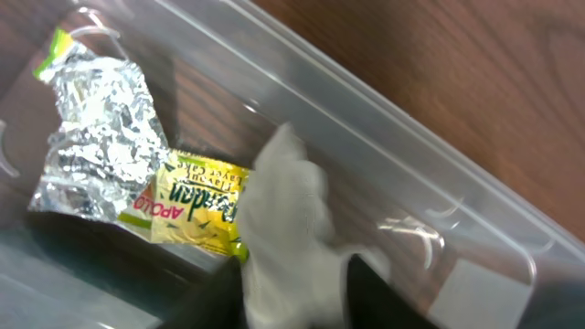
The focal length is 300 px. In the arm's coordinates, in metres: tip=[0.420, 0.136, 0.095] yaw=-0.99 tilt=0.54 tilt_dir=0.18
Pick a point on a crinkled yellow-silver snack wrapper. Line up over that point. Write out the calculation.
Crinkled yellow-silver snack wrapper: pixel (108, 145)
Where the gripper would land: (257, 221)
Offset right in the image: about -0.083 m
Offset up in the image: about 0.046 m
Image right, in the arm's axes = (cos(yaw), sin(yaw)) = (cos(-0.99), sin(-0.99)) = (0.549, -0.836)
Image up, in the arm's axes = (-sin(yaw), cos(yaw)) = (0.836, 0.549)
Move = offset right * image right + offset up * image up = -0.083 * (0.549, -0.836) + 0.046 * (0.836, 0.549) = (-0.007, 0.095) m
Target = tip + move = (0.420, 0.136) + (-0.007, 0.095) = (0.413, 0.231) m
Distance to move = sqrt((-0.007)^2 + 0.095^2) = 0.095 m
Lined up before moving (within 0.02 m)? 0.095 >= 0.02, so no
